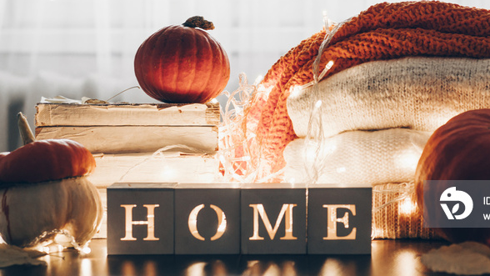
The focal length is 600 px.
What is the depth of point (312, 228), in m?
0.583
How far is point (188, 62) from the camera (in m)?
0.704
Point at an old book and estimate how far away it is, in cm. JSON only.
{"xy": [132, 126], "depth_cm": 69.7}
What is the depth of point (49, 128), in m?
0.687
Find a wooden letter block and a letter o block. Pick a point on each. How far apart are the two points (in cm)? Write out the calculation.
Wooden letter block: pixel (141, 218), depth ≈ 58.1 cm
Letter o block: pixel (207, 218), depth ≈ 58.0 cm
Offset in the image plane ≈ 6.4 cm
Depth offset = 58.1 - 58.0 = 0.1 cm
Distance = √(offset in the image plane² + depth offset²) = √(6.4² + 0.1²) = 6.4 cm
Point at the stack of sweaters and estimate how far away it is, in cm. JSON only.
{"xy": [393, 124], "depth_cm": 68.5}
